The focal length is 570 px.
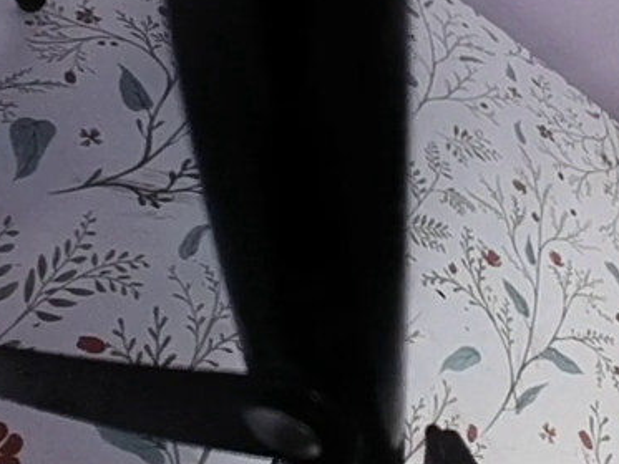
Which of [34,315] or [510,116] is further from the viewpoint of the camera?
[510,116]

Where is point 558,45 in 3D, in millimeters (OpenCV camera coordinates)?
(269, -200, 547)

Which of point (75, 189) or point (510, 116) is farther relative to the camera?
point (510, 116)

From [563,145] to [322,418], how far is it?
0.42 meters

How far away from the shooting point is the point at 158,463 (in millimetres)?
164

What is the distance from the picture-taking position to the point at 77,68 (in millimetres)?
246

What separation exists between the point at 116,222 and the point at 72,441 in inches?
3.37

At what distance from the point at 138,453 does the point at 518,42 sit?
1.845ft

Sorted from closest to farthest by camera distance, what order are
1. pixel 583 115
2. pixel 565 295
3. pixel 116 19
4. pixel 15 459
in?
pixel 15 459 < pixel 116 19 < pixel 565 295 < pixel 583 115

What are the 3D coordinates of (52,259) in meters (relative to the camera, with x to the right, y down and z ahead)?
(-0.091, 0.011, 0.188)

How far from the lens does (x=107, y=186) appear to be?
0.22 metres

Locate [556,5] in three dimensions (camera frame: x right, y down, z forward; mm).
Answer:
(259, -237, 522)

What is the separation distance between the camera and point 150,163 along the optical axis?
0.766 ft

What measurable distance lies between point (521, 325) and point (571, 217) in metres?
0.13

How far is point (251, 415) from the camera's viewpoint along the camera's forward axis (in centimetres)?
6.5

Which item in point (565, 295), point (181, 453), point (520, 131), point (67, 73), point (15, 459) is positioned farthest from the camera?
point (520, 131)

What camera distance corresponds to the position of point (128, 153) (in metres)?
0.23

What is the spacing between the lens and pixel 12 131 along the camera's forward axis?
20.9 cm

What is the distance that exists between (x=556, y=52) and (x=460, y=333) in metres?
0.43

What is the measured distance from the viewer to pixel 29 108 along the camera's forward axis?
219 mm

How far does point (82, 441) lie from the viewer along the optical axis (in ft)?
0.52

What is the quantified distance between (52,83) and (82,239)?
0.08 m

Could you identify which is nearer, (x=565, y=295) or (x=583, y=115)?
(x=565, y=295)
